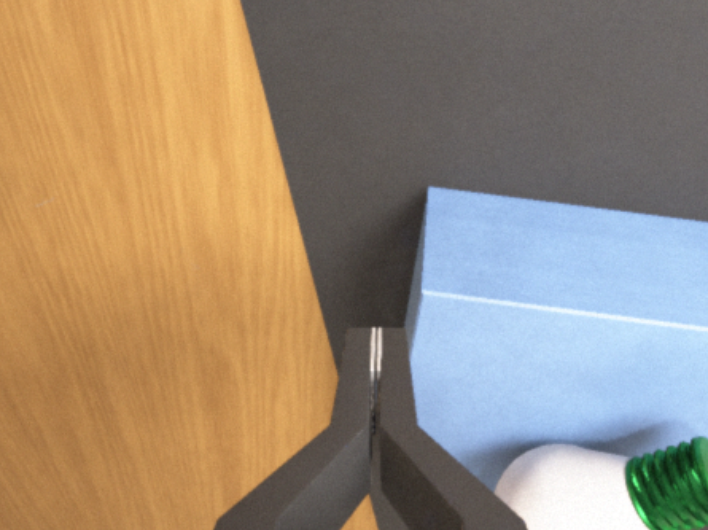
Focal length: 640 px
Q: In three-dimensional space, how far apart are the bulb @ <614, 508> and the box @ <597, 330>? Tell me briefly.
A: Straight line: 5.8 centimetres.
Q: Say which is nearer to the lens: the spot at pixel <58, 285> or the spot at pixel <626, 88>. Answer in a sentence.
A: The spot at pixel <626, 88> is the nearer one.
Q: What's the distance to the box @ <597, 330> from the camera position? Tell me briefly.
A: Depth: 19.7 centimetres.
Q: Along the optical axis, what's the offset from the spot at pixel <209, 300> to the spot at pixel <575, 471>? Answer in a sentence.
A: Depth difference is -7.9 centimetres.
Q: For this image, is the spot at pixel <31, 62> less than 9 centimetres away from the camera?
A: no
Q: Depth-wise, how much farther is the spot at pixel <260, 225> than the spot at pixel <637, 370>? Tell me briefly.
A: Roughly 5.0 centimetres.
